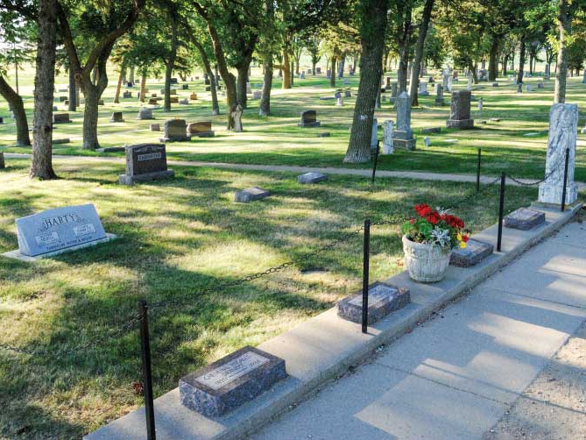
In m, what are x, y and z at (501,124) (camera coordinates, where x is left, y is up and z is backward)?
(-9.99, 4.55, -28.69)

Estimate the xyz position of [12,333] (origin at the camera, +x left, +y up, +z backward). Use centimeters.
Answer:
(319, -129, -686)

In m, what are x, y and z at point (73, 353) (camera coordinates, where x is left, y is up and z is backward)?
(2.30, -1.40, -6.30)

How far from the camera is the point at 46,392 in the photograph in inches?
218

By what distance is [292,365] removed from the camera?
566 cm

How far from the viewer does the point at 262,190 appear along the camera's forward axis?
553 inches

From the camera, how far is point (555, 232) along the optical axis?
10712 mm

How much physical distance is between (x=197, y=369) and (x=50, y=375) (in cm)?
142

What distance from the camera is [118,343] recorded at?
21.4ft

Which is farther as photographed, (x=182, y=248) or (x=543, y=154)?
(x=543, y=154)

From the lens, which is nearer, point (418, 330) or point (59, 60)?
point (418, 330)

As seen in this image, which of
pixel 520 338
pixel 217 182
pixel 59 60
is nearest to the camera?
pixel 520 338

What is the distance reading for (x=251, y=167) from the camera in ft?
60.4

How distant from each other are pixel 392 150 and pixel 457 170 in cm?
393

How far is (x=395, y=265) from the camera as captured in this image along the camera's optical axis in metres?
8.93

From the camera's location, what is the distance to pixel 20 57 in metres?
28.0

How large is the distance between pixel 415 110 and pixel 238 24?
12.9m

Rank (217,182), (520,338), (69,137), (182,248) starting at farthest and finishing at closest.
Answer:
(69,137)
(217,182)
(182,248)
(520,338)

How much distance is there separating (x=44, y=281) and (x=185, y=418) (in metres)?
4.76

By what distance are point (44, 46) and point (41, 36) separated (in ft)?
0.94

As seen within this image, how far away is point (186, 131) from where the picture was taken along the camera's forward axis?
27400mm

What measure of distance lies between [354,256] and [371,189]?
5.16 m

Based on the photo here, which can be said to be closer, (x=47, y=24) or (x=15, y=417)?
(x=15, y=417)
